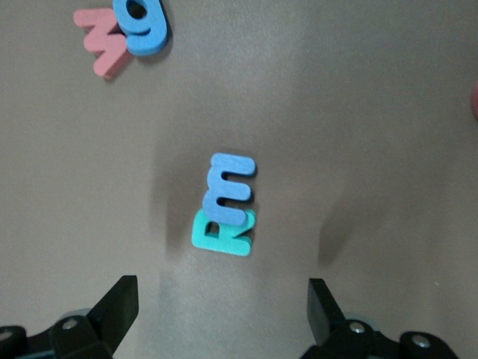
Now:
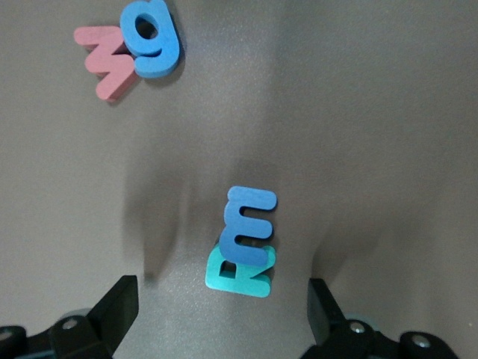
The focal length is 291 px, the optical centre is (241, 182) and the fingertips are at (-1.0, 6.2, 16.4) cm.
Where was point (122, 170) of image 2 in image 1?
[118, 140]
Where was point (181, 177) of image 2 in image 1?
[171, 146]
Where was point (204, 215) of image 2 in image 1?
[190, 181]
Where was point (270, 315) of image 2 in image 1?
[252, 273]
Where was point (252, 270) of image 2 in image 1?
[234, 230]
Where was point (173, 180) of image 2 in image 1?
[163, 149]
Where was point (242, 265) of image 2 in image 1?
[224, 225]
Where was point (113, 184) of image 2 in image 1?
[111, 153]
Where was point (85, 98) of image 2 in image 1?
[84, 75]
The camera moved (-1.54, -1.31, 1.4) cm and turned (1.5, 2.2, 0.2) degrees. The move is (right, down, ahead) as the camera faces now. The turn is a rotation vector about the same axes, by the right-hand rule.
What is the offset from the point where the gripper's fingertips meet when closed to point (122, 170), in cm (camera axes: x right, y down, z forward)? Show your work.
Match in image 1: (118, 140)
Lens distortion: small
Without the rotation = (118, 140) rotated by (-1.5, -2.2, -0.2) degrees = (105, 148)
Shift in y = 148 - 170 = -22 px
Pixels from centre = 148 - 182 = -34 px
Depth = (focal length · move down - pixels from centre · move ahead) / shift = (291 · (-1.31) - (-34) · 1.4) / (-22) = (-381.21 - (-47.6)) / (-22) = -333.61 / (-22) = 15.2 cm
Right of the camera = (x - centre x) · depth / focal length = (122 - 241) · 15.2 / 291 = -6.2 cm
Down from the camera = (y - centre y) · depth / focal length = (170 - 182) · 15.2 / 291 = -0.6 cm
From the fingertips = (right, down, depth) - fingertips = (-6.2, -0.6, 15.2) - (-1.0, 6.2, 16.4) = (-5.2, -6.8, -1.2) cm
Between the fingers? no
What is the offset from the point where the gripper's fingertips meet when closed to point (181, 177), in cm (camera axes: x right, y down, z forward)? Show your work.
Match in image 1: (171, 146)
Lens distortion: small
Without the rotation = (171, 146) rotated by (-1.5, -2.2, -0.2) degrees = (159, 154)
Shift in y = 154 - 177 = -23 px
Pixels from centre = 154 - 182 = -28 px
Depth = (focal length · move down - pixels from centre · move ahead) / shift = (291 · (-1.31) - (-28) · 1.4) / (-23) = (-381.21 - (-39.2)) / (-23) = -342.01 / (-23) = 14.9 cm
Right of the camera = (x - centre x) · depth / focal length = (181 - 241) · 14.9 / 291 = -3.1 cm
Down from the camera = (y - centre y) · depth / focal length = (177 - 182) · 14.9 / 291 = -0.3 cm
From the fingertips = (right, down, depth) - fingertips = (-3.1, -0.3, 14.9) - (-1.0, 6.2, 16.4) = (-2.1, -6.5, -1.5) cm
Between the fingers? no
